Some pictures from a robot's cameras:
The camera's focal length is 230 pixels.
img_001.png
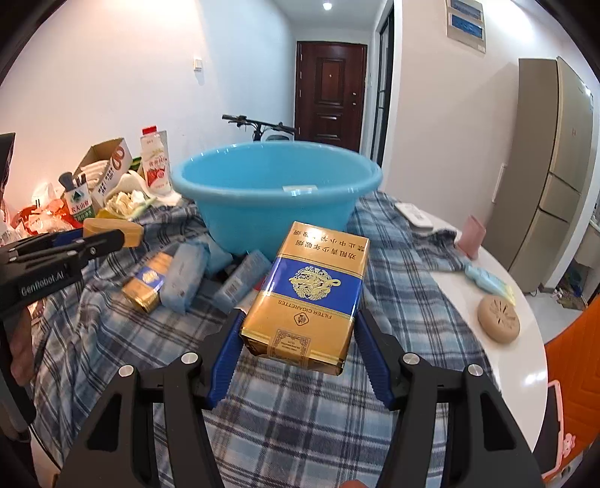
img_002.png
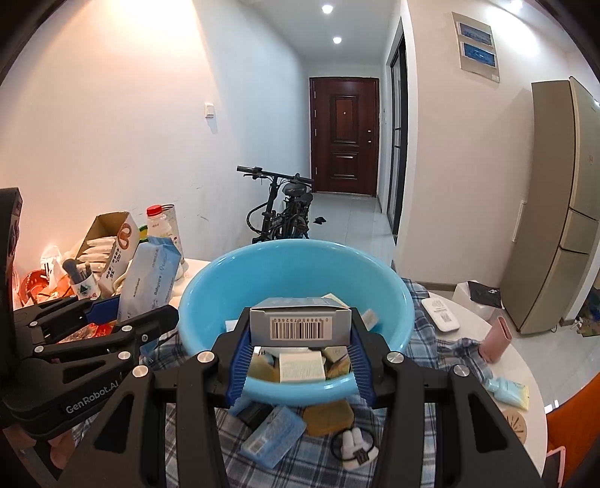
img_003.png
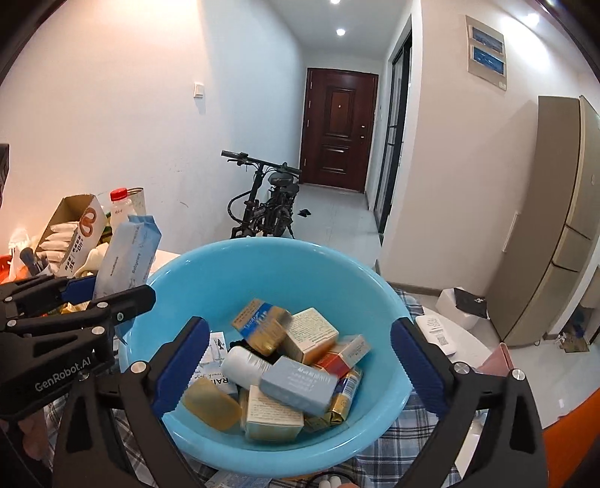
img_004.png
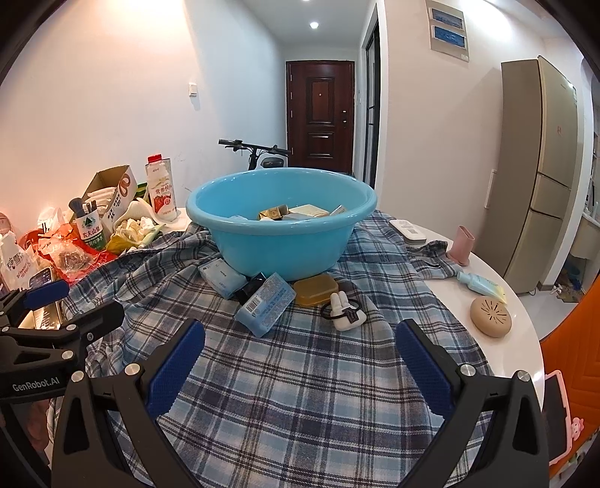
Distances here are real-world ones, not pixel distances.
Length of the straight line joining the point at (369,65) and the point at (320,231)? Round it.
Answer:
314 centimeters
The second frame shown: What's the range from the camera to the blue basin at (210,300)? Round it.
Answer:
32 centimeters
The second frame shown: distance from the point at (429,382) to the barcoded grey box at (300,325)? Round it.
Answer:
6 centimeters
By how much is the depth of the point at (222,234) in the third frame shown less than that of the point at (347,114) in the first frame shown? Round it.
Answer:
163 centimeters
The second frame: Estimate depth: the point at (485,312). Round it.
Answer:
113 centimeters
